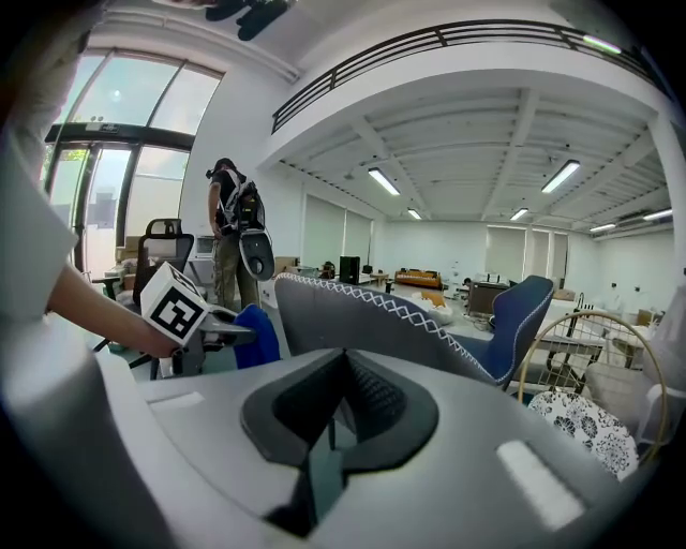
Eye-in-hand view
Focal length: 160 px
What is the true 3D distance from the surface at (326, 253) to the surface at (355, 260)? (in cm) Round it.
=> 83 cm
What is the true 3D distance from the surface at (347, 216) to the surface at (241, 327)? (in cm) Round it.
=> 510 cm
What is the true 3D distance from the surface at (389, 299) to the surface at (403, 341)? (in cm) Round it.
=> 4 cm
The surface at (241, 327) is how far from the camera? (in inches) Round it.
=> 9 in
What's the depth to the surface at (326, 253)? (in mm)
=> 4496 mm
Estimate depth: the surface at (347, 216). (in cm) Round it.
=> 498 cm
